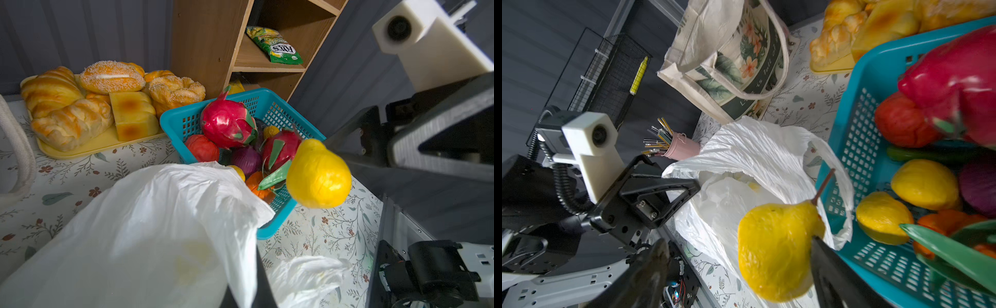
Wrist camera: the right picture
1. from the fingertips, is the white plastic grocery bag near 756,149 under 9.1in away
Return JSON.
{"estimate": true}
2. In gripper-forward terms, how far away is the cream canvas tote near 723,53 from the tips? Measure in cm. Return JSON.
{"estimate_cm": 27.1}
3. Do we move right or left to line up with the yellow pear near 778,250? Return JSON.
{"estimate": "right"}
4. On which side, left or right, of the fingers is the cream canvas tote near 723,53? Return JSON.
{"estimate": "left"}
